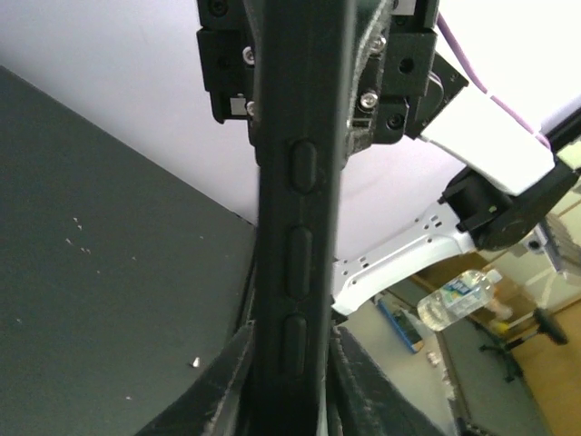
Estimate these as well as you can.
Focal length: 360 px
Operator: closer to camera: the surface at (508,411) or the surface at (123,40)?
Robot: surface at (123,40)
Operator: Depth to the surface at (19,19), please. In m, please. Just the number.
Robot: 0.588
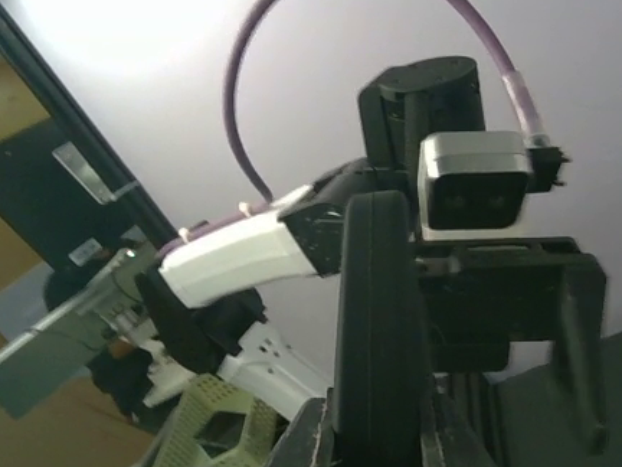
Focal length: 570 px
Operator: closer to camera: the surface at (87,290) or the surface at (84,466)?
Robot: surface at (87,290)
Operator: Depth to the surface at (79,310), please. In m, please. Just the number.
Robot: 0.993
